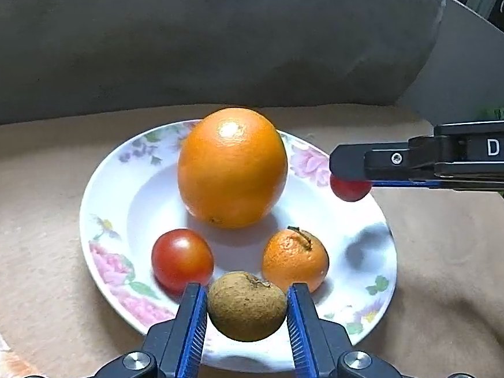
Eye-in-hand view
The grey cushion at (116, 10) would fall on which page of a book spread, left or right, if the image is printed mirrored? -> right
If you kept only the pixel columns with index above width / 2, would the part of the floral white plate at (133, 217) still be visible? -> no
Starting at the camera, which would the arm touch after the shorter straight move, the small mandarin at (296, 259) or the brown-green round fruit at (247, 307)? -> the brown-green round fruit
Does a tool sliding straight from the red tomato at (182, 261) to the small mandarin at (296, 259) move toward the image's left edge? -> no
